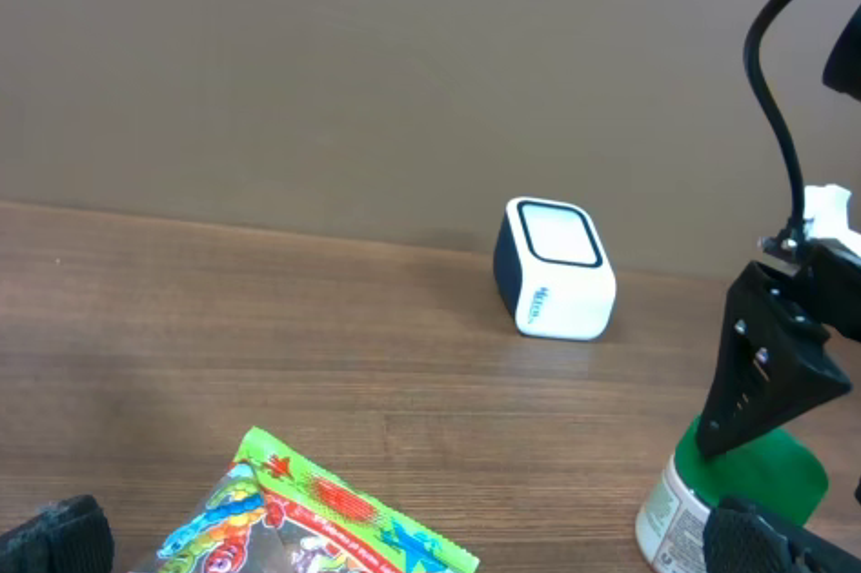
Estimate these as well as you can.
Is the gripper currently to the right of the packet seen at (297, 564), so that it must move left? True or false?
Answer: true
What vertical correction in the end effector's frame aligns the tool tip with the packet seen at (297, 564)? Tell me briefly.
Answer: Shift 5.6 inches down.
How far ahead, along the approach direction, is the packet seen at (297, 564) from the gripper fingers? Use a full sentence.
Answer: The remaining forward travel before the fingers are even with the packet seen at (297, 564) is 4.6 inches.
